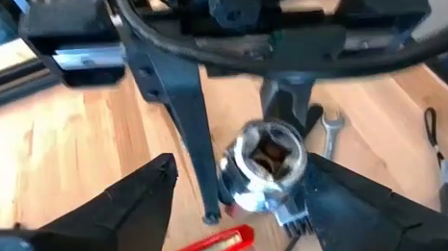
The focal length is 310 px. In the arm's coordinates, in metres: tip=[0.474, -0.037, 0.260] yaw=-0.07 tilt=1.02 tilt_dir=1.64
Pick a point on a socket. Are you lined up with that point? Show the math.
Socket: pixel (262, 163)
Going straight down, the gripper lands at: (243, 167)
Error right in the image: about 0.007 m
Error up in the image: about -0.005 m
Image right, in the arm's axes = (cos(yaw), sin(yaw)) = (cos(-0.07), sin(-0.07)) = (0.998, -0.070)
Image up, in the arm's axes = (-sin(yaw), cos(yaw)) = (0.070, 0.998)
Move = error right * image right + error up * image up = 0.007 * (0.998, -0.070) + (-0.005) * (0.070, 0.998) = (0.007, -0.005) m
New position = tip + move = (0.474, -0.037) + (0.007, -0.005) = (0.481, -0.042) m
Distance to move = sqrt(0.007^2 + (-0.005)^2) = 0.009 m
Lined up (within 0.02 m)? 0.009 < 0.02, so yes
